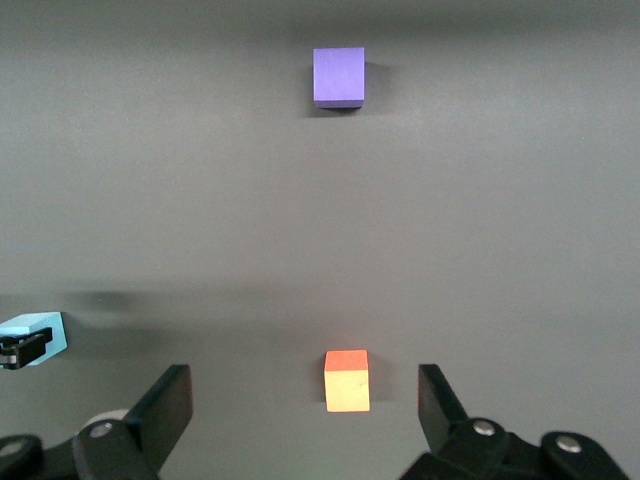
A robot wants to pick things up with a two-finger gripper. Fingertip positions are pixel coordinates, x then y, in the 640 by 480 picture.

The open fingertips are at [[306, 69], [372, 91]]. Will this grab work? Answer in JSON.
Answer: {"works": true}

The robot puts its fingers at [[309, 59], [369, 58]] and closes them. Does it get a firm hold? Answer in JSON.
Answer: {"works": true}

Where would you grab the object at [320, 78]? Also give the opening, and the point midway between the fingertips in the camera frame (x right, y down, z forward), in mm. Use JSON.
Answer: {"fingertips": [[308, 81], [371, 80]], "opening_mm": 80, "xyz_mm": [22, -205, 491]}

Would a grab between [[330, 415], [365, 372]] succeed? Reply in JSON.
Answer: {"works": false, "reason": "finger_hits_object"}

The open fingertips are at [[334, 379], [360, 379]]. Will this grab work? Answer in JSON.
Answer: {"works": false, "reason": "too_narrow"}

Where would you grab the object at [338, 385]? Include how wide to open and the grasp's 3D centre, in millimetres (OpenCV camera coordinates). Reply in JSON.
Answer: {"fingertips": [[320, 380], [374, 378]], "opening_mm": 80, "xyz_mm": [36, 202, 566]}

